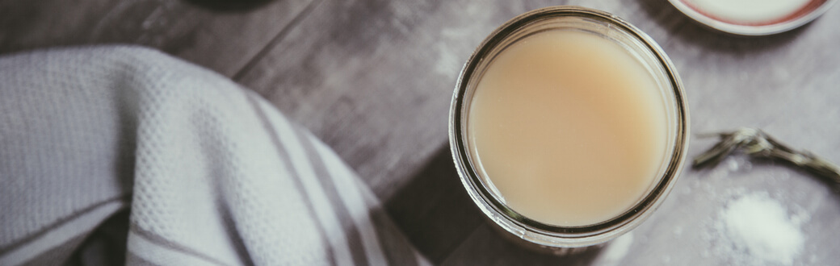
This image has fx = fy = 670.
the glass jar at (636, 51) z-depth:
24 cm
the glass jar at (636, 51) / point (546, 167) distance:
5 cm
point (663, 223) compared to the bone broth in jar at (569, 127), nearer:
the bone broth in jar at (569, 127)
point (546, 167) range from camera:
24 cm
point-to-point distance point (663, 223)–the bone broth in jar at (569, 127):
10 cm
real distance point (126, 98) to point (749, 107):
28 cm
